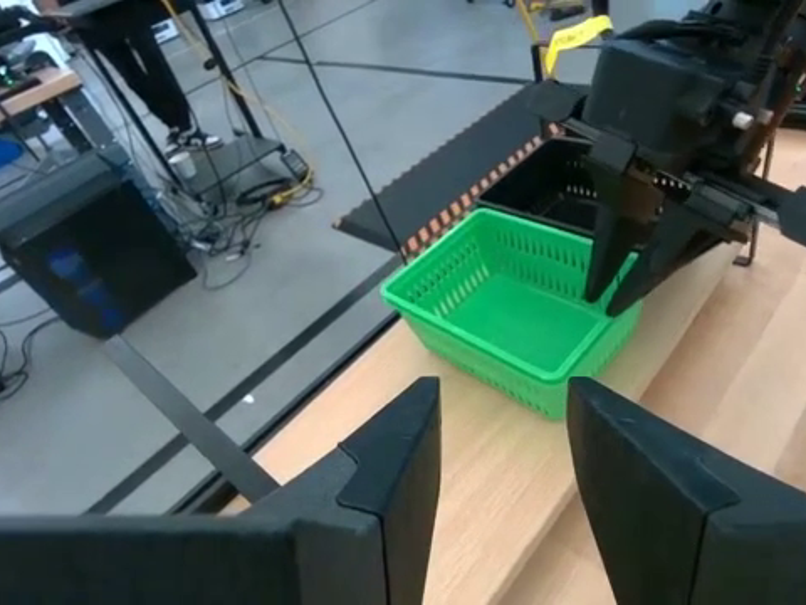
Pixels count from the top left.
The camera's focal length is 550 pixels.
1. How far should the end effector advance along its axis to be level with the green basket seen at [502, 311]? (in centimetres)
30.2 cm
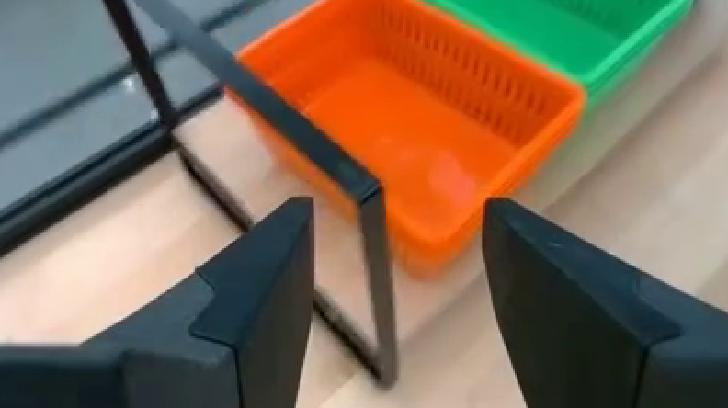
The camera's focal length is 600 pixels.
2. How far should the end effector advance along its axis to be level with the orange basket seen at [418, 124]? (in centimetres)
24.6 cm
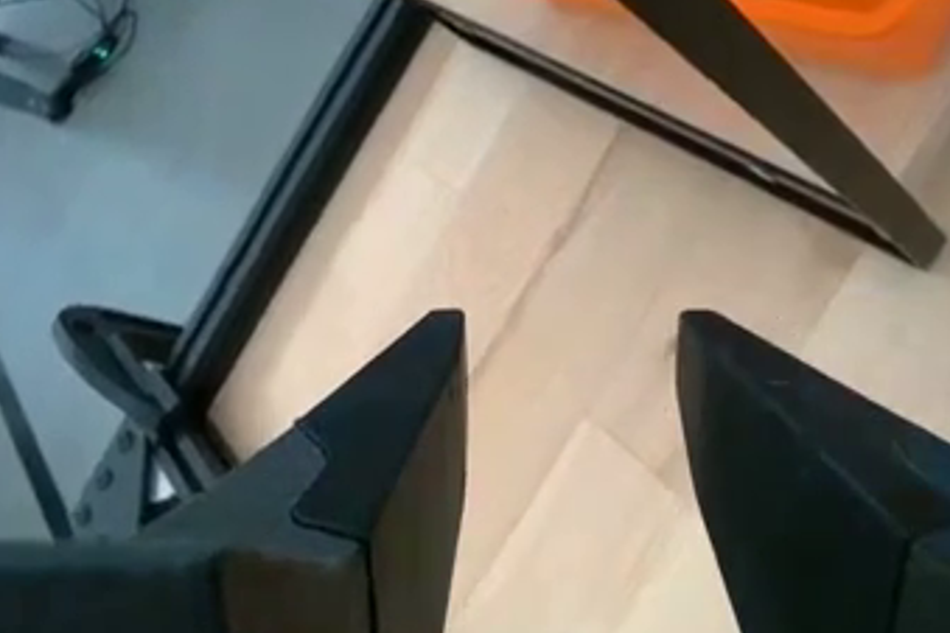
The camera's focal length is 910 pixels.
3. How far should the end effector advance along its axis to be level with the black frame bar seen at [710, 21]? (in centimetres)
3.9 cm
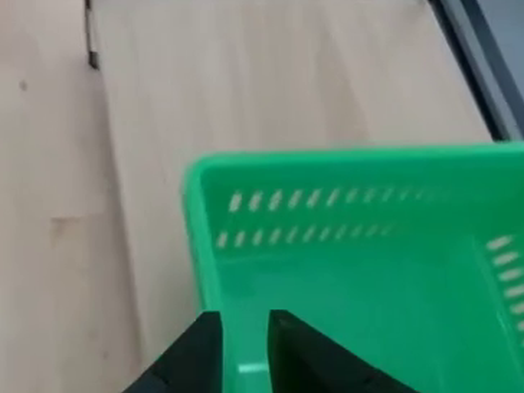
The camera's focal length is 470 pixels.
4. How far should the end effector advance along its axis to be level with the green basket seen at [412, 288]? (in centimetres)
7.7 cm
